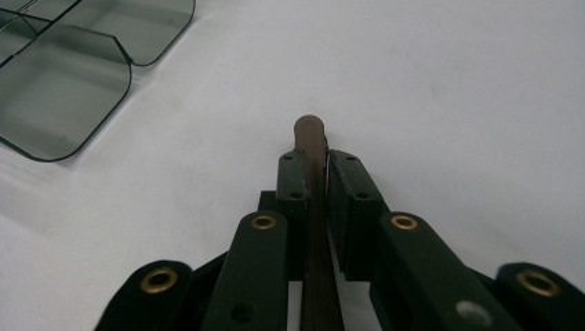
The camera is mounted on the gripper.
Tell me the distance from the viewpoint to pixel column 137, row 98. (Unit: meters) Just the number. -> 0.145
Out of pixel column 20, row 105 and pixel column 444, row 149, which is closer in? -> pixel column 444, row 149
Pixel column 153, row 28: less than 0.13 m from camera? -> No
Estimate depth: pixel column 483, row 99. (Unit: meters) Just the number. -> 0.129
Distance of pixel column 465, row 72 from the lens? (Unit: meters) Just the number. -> 0.137
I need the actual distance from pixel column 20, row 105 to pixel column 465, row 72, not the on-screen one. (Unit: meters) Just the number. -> 0.215
